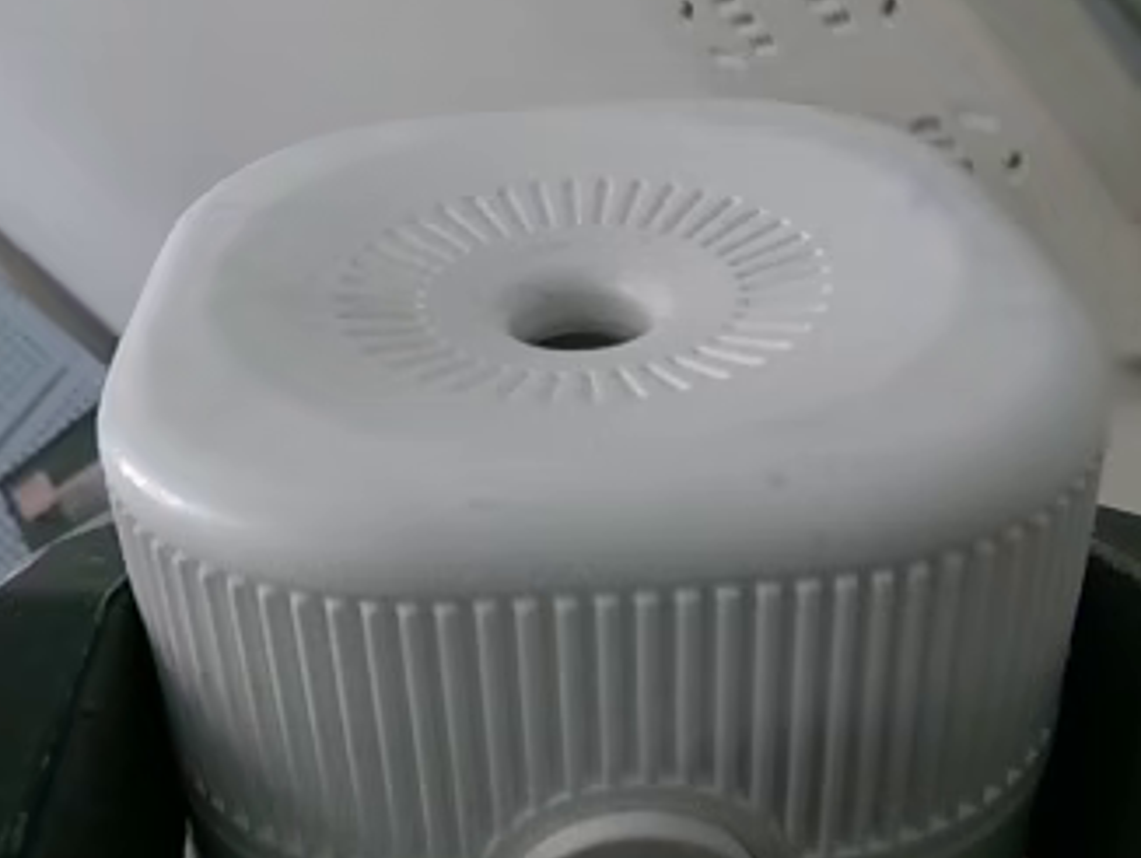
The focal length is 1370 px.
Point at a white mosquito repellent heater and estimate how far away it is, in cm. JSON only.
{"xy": [603, 478], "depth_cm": 6.4}
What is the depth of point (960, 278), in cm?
7.7
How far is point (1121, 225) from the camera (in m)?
0.256
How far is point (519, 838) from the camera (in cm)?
6.9
